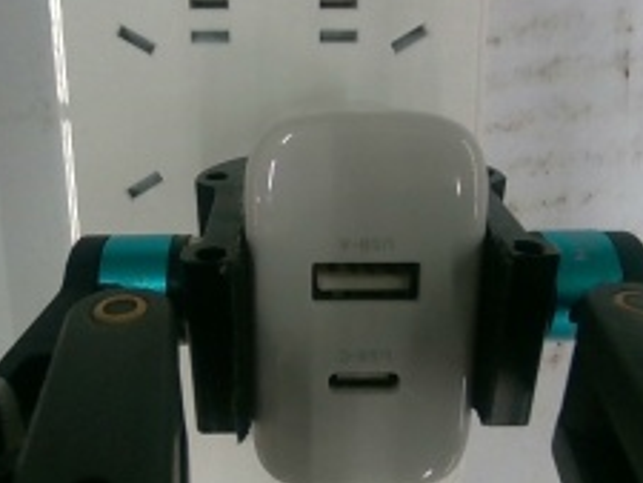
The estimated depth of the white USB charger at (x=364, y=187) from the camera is 3.4 inches.
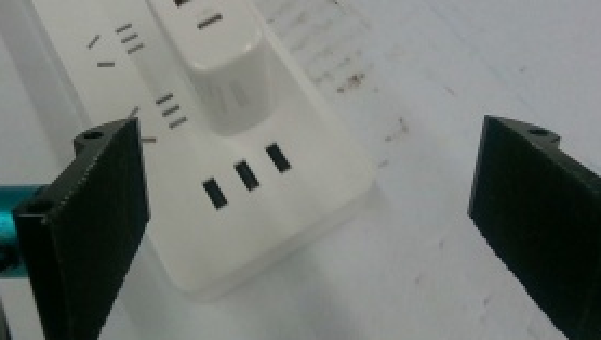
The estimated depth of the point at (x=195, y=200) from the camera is 6.9 inches.
